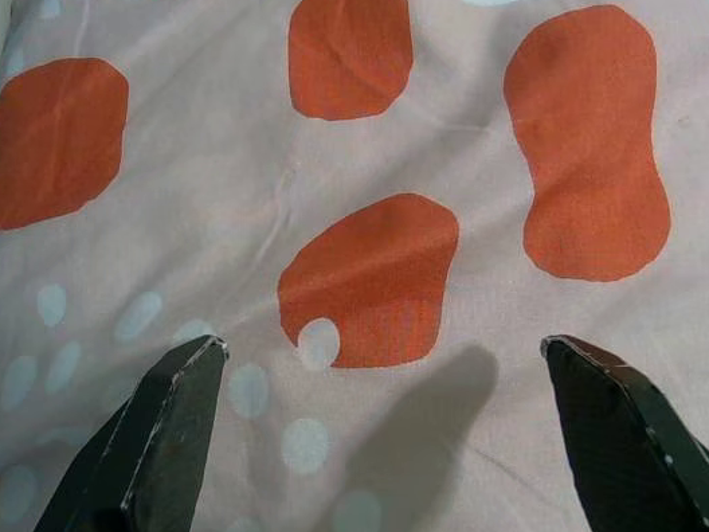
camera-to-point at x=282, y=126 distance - 15.6 cm
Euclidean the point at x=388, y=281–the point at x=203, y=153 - 6.5 cm
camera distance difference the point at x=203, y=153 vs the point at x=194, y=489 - 6.6 cm
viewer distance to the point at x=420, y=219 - 14.2 cm
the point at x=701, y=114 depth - 15.9 cm
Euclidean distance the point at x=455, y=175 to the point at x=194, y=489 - 9.8 cm
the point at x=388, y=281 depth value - 13.9 cm
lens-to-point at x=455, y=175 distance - 14.4 cm
